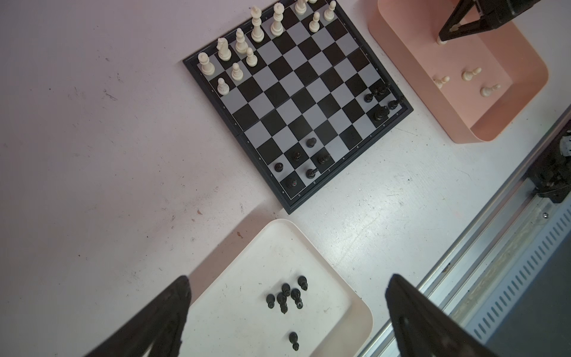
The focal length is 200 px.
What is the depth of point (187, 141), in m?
0.29
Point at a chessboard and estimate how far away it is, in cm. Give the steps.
Location: (300, 115)
Edges: (235, 137), (368, 45)
Apparent size = √((368 - 235)² + (137 - 45)²) = 162 px
Real size ≈ 24.6 cm
Distance from the camera = focal length · real size / apparent size = 200 · 24.6 / 162 = 30.4 cm
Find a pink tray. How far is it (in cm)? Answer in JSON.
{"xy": [405, 26], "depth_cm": 34.9}
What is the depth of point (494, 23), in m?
0.25
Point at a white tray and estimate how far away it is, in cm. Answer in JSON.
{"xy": [233, 325], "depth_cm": 27.0}
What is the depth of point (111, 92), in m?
0.28
